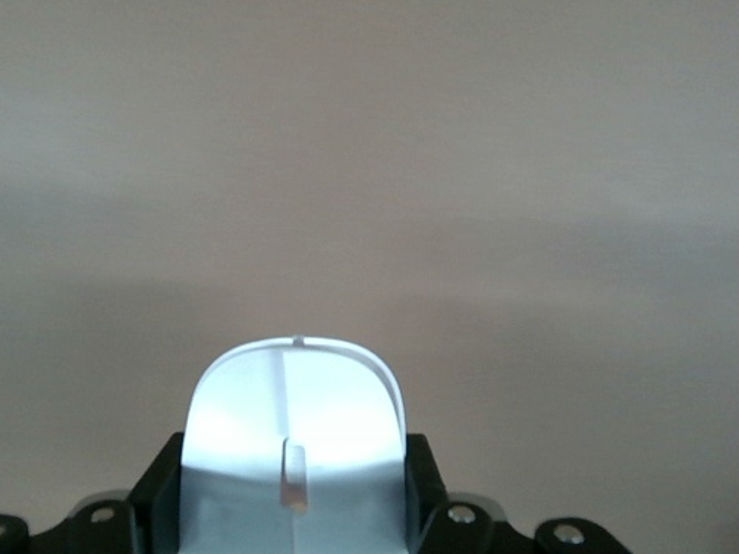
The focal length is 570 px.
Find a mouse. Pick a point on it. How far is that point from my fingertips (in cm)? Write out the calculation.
Where the fingertips would meet: pixel (297, 480), depth: about 16.4 cm
Mouse: pixel (292, 452), depth: about 13.8 cm
Ahead = object depth - fingertip depth = 13.8 - 16.4 = -2.6 cm
Right of the fingertips: about 0.0 cm
Down from the fingertips: about -1.7 cm
Distance = sqrt(ahead^2 + right^2 + down^2) = sqrt((-2.6)^2 + 0.0^2 + (-1.7)^2) = 3.1 cm
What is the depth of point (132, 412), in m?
0.30
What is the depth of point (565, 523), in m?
0.11
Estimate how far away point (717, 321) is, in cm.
29.5
